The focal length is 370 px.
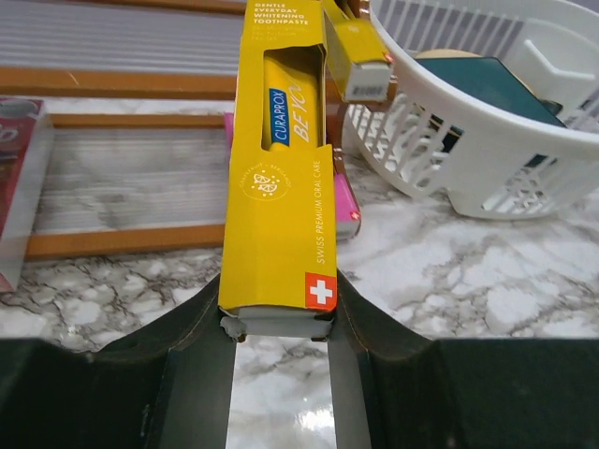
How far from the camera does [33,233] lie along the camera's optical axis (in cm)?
33.0

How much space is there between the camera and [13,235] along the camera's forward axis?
287 mm

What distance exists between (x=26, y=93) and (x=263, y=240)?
0.762ft

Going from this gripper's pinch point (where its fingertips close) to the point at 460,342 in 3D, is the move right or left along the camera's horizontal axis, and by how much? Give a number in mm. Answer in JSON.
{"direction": "right", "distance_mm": 21}

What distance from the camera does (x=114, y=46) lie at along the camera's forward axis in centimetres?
28.6

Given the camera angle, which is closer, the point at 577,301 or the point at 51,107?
the point at 577,301

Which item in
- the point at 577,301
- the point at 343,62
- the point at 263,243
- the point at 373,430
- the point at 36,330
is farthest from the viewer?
the point at 577,301

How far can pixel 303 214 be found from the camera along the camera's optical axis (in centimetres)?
11.7

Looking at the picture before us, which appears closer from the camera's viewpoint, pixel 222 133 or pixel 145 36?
pixel 145 36

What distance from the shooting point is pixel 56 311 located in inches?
12.12

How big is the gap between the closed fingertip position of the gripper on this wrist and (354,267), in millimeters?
249

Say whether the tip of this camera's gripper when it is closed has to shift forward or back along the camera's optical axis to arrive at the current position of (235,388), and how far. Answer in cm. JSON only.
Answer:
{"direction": "forward", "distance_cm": 15.0}

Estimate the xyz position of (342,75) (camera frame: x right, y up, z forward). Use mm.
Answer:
(31, 119, 282)

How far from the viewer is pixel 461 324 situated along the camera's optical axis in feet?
1.223

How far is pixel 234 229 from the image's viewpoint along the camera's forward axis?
111 mm

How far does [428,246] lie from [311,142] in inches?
12.64

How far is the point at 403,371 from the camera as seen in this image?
0.143ft

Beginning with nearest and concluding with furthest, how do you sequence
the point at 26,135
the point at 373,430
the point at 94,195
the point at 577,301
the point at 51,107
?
the point at 373,430 < the point at 26,135 < the point at 94,195 < the point at 577,301 < the point at 51,107

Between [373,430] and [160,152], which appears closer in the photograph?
[373,430]

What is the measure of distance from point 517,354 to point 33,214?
15.38 inches

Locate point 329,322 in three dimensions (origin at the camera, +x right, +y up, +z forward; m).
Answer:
(0.009, -0.029, 0.113)

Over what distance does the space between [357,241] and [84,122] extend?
336 mm

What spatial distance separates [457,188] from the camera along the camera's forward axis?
0.415m

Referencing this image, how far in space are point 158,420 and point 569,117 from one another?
694 millimetres

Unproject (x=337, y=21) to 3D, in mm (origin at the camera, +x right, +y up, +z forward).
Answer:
(28, 165, 290)

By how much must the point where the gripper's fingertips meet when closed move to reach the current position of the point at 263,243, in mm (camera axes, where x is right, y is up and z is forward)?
(-5, 14, -40)

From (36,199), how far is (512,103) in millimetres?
573
